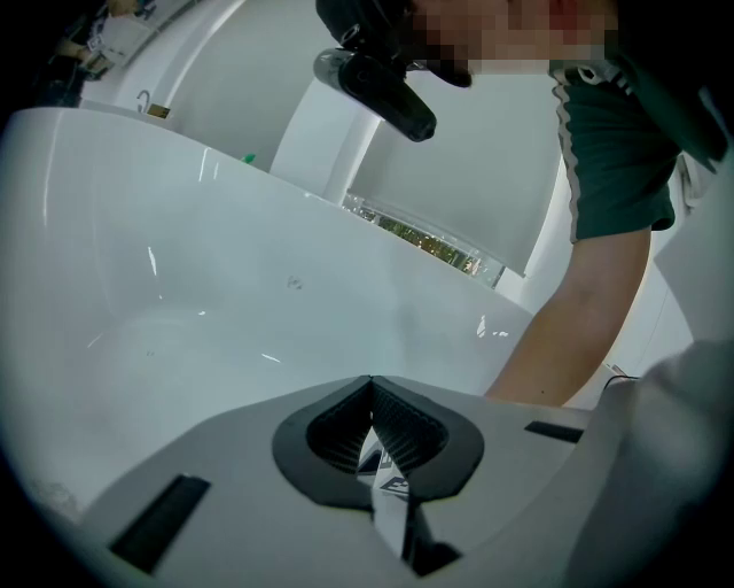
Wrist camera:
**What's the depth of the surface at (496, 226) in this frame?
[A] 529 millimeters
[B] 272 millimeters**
A

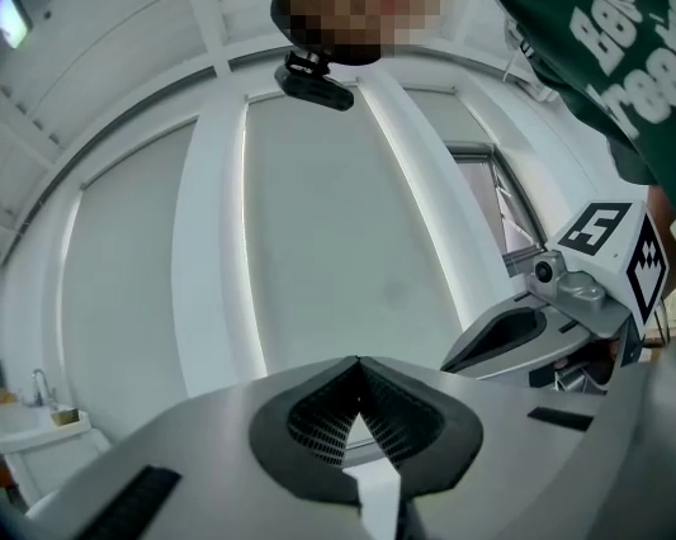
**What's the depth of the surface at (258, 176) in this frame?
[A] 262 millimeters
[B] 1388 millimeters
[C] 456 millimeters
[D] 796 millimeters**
D

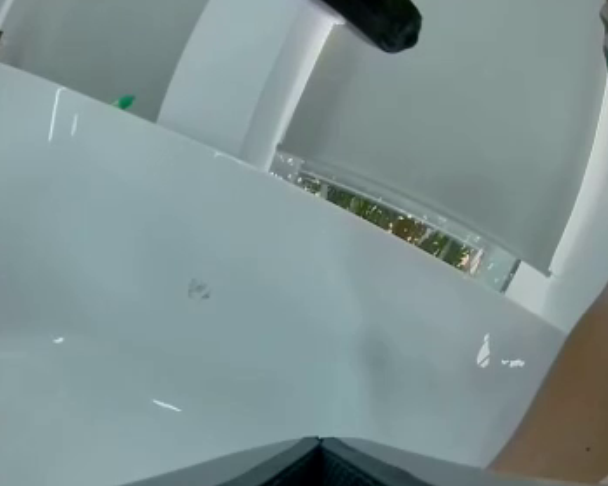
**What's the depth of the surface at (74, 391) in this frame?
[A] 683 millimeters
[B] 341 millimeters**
B

